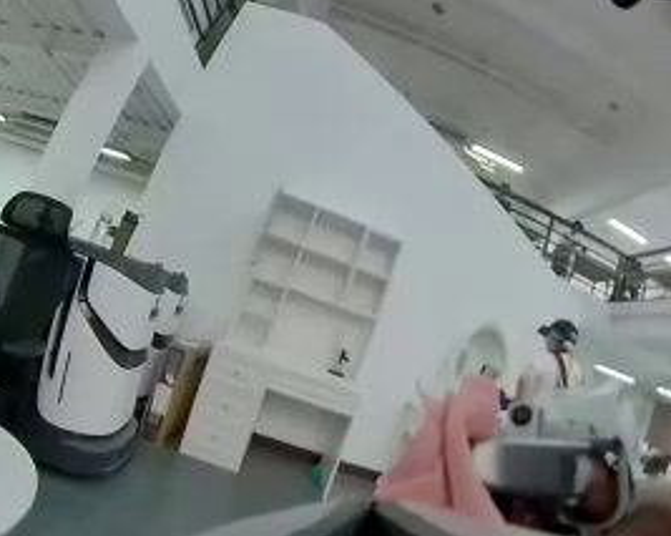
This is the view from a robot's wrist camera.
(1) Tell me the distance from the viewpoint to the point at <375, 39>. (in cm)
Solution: Close to 631.0cm.
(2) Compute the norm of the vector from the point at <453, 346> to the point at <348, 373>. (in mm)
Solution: About 1043mm.
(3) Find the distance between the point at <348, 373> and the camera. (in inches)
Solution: 121.8in, roughly.
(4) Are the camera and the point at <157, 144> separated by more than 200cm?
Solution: yes
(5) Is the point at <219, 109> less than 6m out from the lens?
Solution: yes
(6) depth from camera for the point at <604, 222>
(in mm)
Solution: The point at <604, 222> sits about 6382mm away.
